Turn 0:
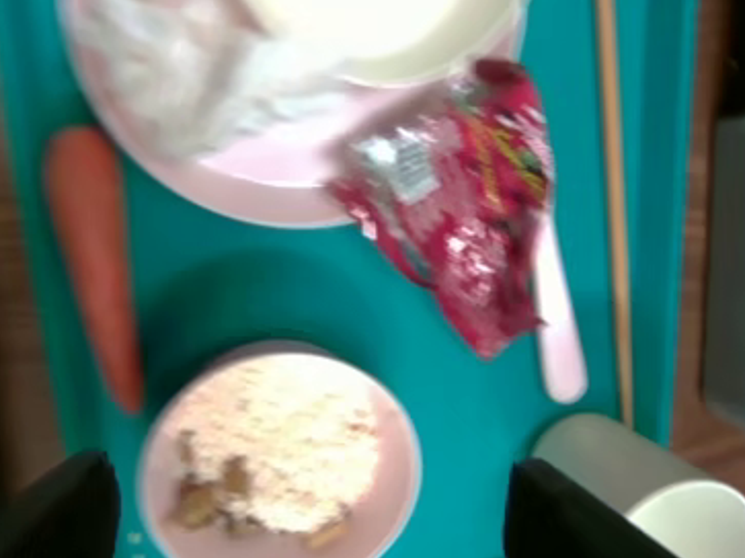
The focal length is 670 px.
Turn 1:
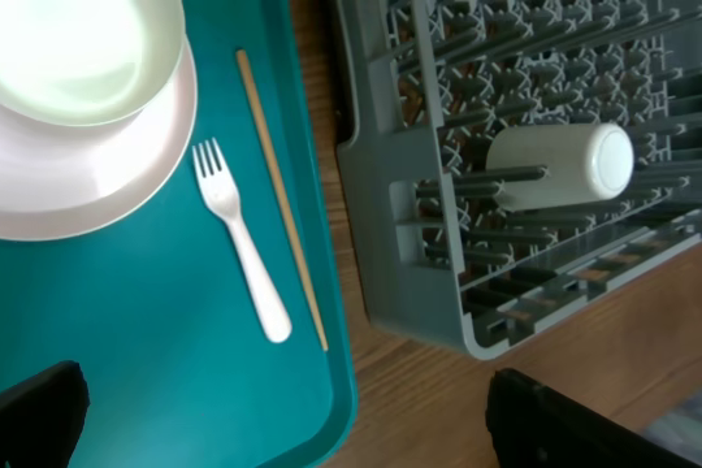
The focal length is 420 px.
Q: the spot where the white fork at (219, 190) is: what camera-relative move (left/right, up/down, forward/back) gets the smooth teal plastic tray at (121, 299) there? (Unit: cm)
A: 6.2cm to the right; 7.4cm up; 1.7cm forward.
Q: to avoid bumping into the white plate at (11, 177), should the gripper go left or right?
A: Right.
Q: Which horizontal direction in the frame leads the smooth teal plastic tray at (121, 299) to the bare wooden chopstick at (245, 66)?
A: Right.
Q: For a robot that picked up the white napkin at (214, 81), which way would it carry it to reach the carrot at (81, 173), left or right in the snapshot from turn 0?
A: Left.
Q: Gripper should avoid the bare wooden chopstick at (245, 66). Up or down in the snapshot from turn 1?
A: Down.
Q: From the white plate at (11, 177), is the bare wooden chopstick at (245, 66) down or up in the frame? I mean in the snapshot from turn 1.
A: Up.
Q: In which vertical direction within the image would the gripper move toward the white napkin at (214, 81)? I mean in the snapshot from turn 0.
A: Up.
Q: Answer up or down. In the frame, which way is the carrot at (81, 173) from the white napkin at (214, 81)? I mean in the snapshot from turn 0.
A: Down.
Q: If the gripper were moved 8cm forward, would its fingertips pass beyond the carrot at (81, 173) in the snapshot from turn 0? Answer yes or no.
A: No.
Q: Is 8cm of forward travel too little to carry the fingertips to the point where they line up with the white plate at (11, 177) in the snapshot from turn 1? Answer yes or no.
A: Yes.
